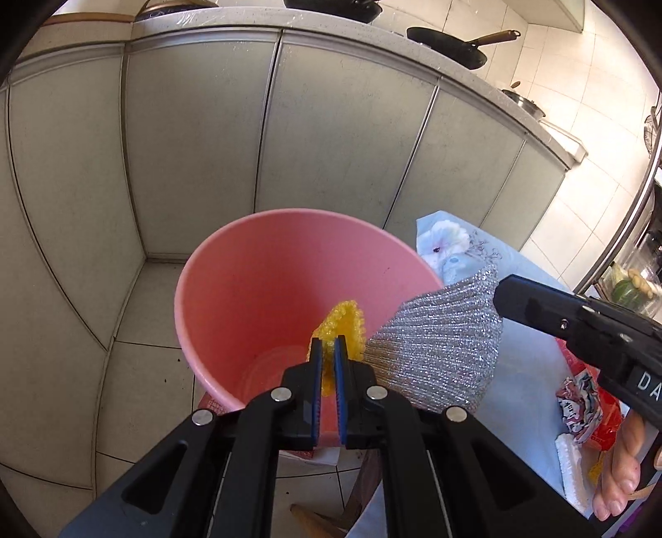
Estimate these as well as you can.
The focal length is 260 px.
front-most of the spot at column 113, row 329, the silver scrubber at pixel column 447, row 347: the silver scrubber at pixel column 447, row 347
shallower of the yellow scrubber at pixel column 343, row 326 and the pink bucket at pixel column 215, row 289: the yellow scrubber
the spot at column 165, row 312 z-depth: 0.629 m
deeper of the spot at column 335, row 284 and the spot at column 242, row 97: the spot at column 242, row 97
